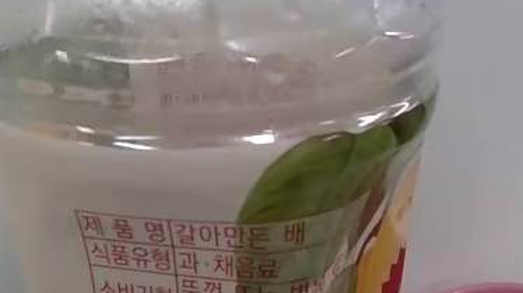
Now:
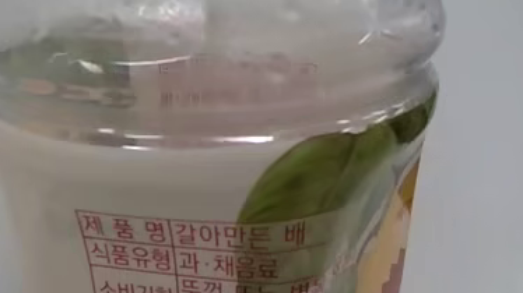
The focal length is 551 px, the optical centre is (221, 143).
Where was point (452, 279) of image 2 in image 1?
out of view
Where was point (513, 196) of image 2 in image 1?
out of view
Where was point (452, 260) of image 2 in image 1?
out of view
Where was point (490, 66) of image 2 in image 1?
out of view
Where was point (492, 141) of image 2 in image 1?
out of view
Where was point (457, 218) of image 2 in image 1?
out of view
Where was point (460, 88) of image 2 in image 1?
out of view
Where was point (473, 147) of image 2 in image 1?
out of view
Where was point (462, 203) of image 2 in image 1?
out of view
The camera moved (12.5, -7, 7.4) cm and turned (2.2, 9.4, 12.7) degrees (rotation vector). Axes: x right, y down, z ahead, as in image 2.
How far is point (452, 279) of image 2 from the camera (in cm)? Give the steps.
Match in image 1: out of view, so can't triangulate
Depth ≈ 43.2 cm
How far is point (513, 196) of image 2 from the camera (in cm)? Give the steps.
Match in image 1: out of view, so can't triangulate
Depth ≈ 47.3 cm
